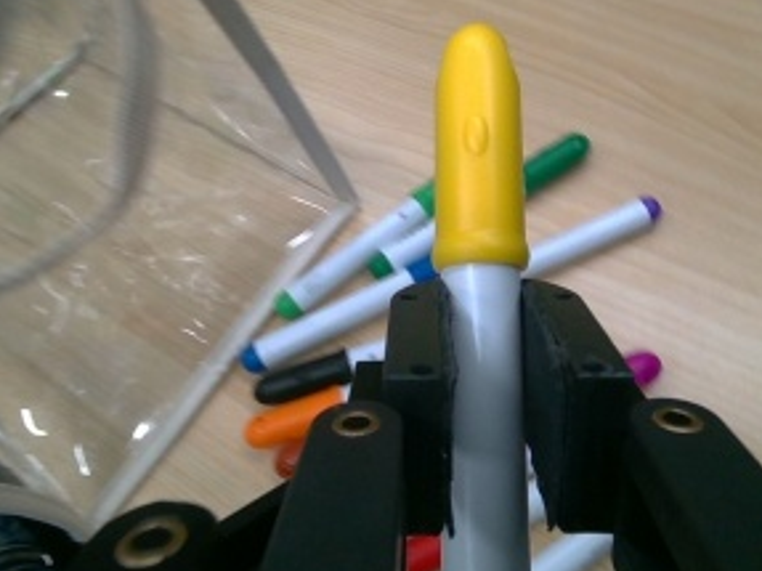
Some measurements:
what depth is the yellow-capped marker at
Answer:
Somewhere near 0.118 m.
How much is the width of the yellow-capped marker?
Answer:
Looks like 0.019 m.
